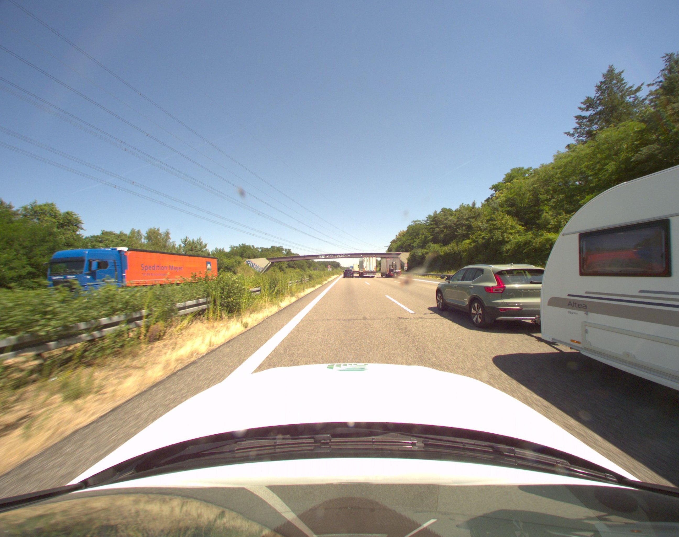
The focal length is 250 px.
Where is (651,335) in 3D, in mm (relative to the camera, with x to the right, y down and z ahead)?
(3211, 706, 2656)

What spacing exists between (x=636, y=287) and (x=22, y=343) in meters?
7.10

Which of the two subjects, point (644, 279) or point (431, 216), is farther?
point (431, 216)

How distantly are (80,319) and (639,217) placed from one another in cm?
728

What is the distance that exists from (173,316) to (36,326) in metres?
2.48

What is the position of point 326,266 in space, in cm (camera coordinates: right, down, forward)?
(-442, -25, 6300)

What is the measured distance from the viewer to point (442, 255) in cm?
4863

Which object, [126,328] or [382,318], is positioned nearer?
[126,328]

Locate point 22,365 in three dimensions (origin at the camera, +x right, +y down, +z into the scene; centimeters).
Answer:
(-368, 110, 290)

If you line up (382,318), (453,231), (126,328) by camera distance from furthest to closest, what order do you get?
(453,231), (382,318), (126,328)

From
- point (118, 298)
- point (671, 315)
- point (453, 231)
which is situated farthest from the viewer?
point (453, 231)

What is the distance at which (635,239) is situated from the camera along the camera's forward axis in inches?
109

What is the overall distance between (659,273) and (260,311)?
9289 millimetres

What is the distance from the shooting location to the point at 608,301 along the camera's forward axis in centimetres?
308

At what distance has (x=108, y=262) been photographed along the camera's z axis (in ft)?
57.7

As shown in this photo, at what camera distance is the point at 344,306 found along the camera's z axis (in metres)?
10.5

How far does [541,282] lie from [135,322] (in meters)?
7.91

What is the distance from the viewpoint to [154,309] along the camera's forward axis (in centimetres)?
527

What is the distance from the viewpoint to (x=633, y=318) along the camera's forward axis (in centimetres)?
279

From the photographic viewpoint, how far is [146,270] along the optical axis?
68.0ft

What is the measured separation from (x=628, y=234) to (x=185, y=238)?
5618cm

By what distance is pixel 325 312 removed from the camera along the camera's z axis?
30.3 ft

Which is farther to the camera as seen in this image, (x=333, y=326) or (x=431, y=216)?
(x=431, y=216)
